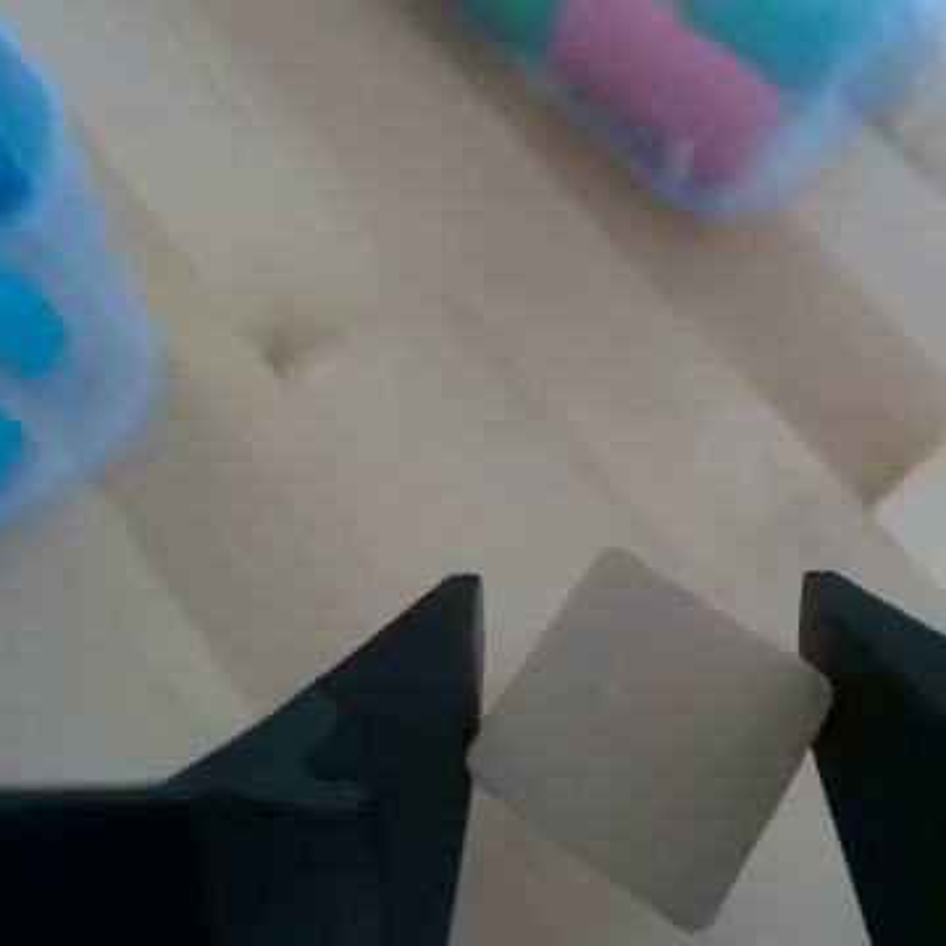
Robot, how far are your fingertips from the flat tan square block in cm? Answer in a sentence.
The flat tan square block is 2.2 centimetres away.
